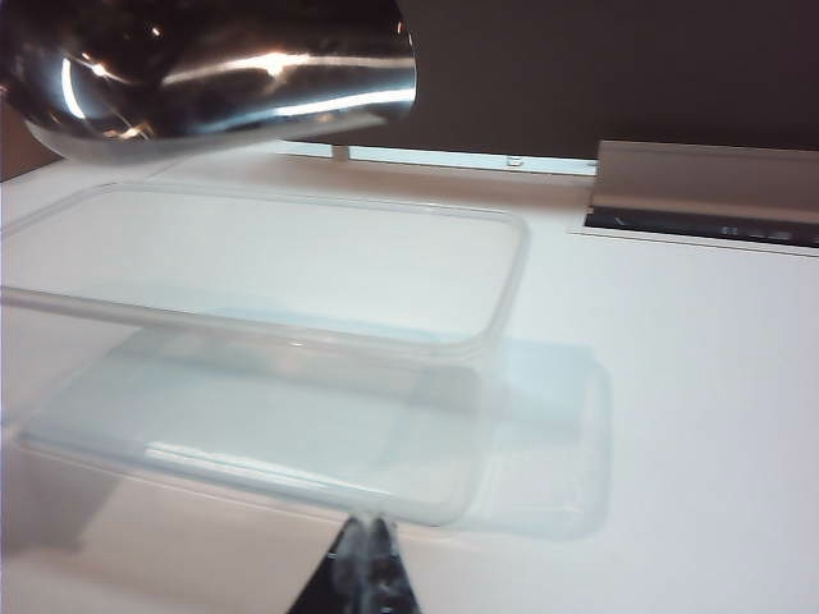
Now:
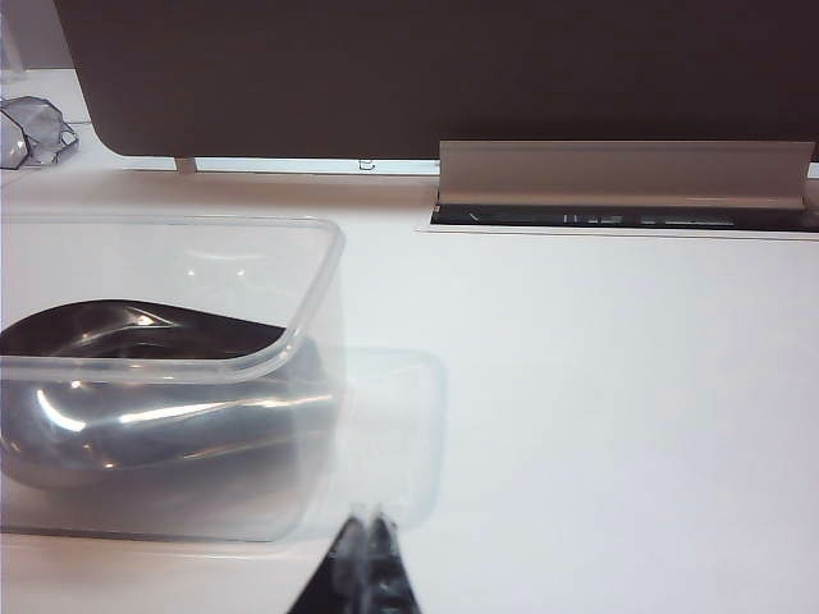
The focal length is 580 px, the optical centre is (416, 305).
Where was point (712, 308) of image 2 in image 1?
out of view
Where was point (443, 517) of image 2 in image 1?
[614, 531]
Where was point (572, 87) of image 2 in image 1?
[756, 90]
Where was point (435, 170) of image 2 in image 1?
[589, 171]
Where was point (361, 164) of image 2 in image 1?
[509, 160]
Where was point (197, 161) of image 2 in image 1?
[351, 150]
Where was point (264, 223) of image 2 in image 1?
[447, 213]
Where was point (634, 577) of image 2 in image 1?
out of view
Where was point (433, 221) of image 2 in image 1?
[587, 224]
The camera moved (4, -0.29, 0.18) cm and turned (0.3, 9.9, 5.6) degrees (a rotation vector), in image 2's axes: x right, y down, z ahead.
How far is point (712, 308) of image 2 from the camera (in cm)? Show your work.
Same point in image 1: out of view, so can't triangulate
Depth by eye ≈ 42.1 cm
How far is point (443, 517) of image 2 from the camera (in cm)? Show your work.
Same point in image 1: (614, 531)
Lens distortion: small
Without the rotation = (614, 531) rotated by (-0.3, -9.9, -5.6) degrees = (528, 509)
Disparity in x = 528 − 443 = 85 px
Pixels from centre = 528 − 416 = 112 px
Depth = (focal length × move right − pixels from centre × move ahead) / disparity = (580 × 4 − 112 × 0.18) / 85 = (2320 − 20.16) / 85 = 2299.84 / 85 = 27.1 cm
